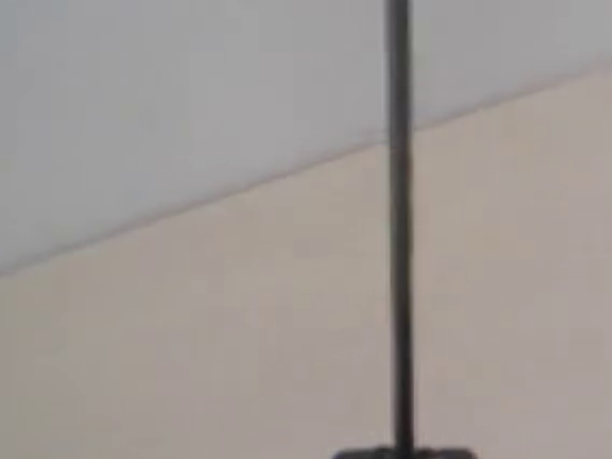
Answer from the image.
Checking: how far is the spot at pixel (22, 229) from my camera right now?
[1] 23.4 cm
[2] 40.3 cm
2
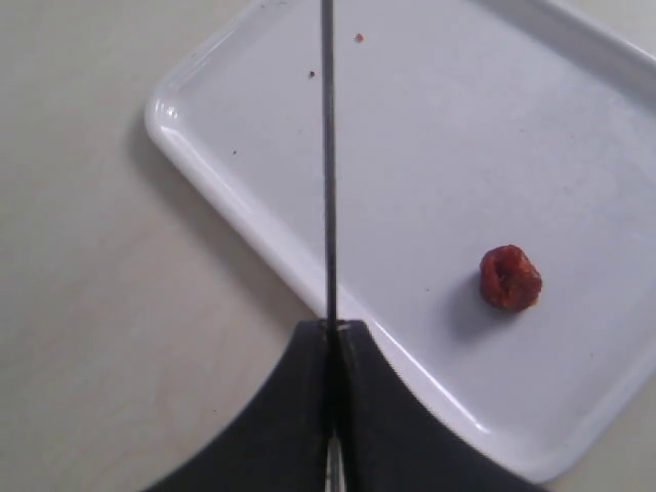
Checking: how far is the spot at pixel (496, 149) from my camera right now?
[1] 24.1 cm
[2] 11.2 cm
1
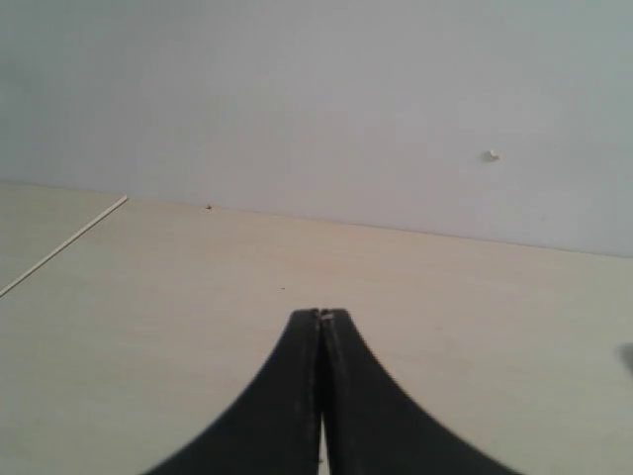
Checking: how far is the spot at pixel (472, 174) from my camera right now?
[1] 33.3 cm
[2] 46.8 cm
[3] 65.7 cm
3
